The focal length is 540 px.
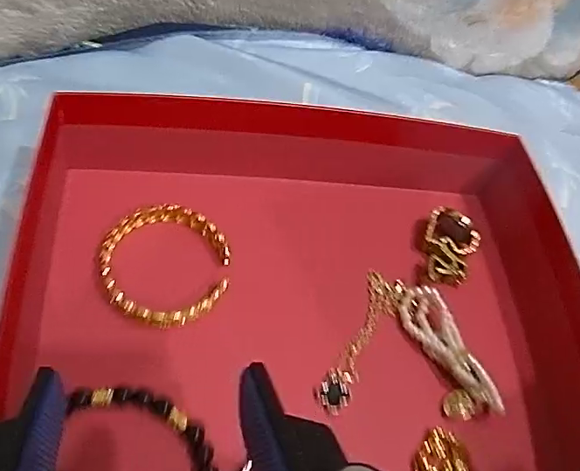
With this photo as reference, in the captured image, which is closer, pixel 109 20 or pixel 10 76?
pixel 10 76

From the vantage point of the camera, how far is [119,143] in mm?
241

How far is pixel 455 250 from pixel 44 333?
0.642 feet

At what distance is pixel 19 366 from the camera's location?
16.5 centimetres

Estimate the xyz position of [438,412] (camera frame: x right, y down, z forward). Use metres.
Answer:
(0.068, 0.075, 0.220)

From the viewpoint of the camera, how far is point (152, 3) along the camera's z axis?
31.2cm

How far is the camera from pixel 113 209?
241mm

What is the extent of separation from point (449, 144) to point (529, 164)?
0.046m

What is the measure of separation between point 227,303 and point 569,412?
16.9 centimetres

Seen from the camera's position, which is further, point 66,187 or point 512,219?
point 512,219

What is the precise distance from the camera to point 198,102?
0.759ft

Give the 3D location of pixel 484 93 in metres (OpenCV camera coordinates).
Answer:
(0.145, -0.099, 0.362)

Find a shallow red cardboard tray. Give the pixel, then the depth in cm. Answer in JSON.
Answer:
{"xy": [577, 301], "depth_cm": 22.3}

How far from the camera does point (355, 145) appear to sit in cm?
26.5

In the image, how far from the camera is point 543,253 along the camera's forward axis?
0.250 meters

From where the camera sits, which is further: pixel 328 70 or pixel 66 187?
pixel 328 70

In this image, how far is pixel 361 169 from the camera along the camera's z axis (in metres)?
0.278

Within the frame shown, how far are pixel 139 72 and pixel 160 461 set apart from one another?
0.747ft
